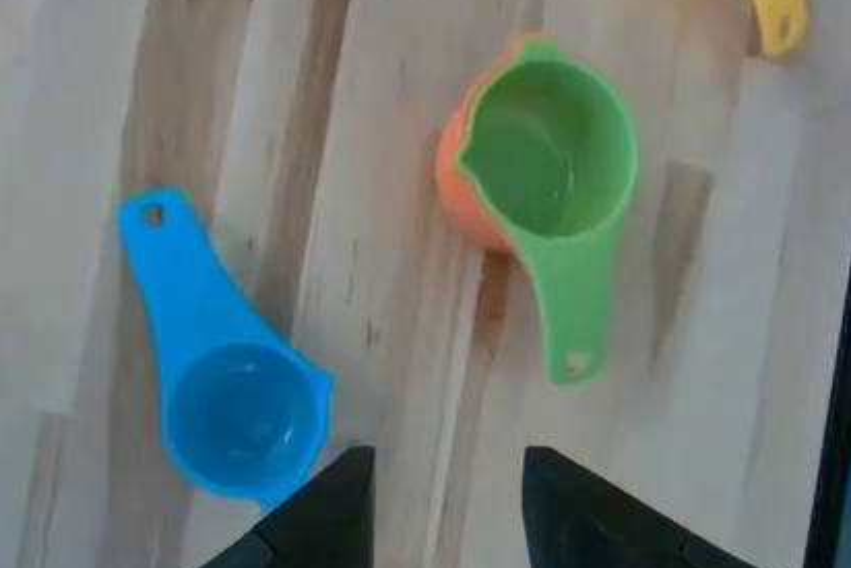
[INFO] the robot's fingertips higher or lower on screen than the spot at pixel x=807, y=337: lower
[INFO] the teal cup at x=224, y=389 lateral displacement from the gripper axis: 8.5 centimetres to the left
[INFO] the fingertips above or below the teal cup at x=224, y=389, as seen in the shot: below
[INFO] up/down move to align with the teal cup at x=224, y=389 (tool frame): 5.4 centimetres down
